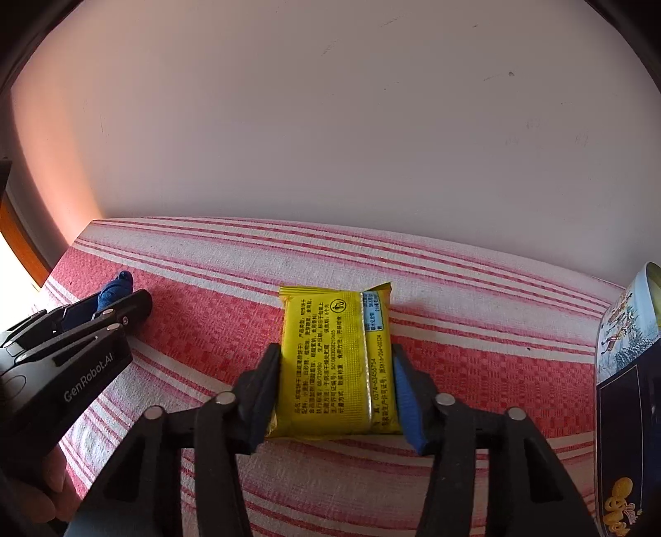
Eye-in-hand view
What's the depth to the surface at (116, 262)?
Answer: Roughly 17 centimeters
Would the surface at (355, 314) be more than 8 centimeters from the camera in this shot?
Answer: Yes
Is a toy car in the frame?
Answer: No
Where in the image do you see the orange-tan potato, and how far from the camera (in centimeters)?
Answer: Not in this picture
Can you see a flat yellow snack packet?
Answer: Yes
